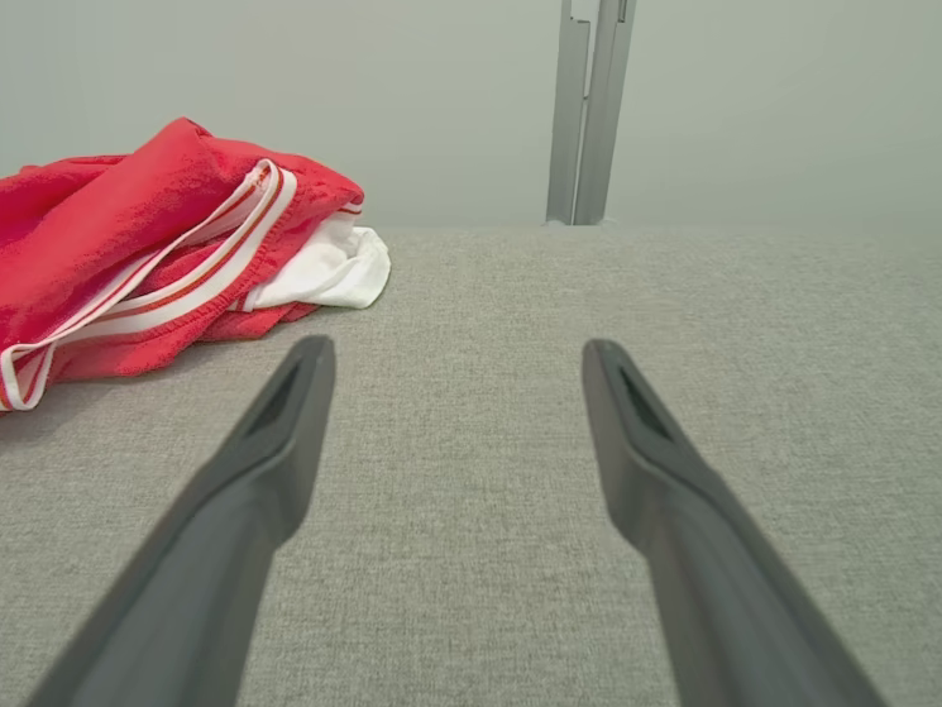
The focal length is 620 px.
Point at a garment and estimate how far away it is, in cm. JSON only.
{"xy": [109, 258], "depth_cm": 29.0}
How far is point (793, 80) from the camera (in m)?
0.680
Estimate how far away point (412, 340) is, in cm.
31.9
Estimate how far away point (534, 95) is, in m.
0.695
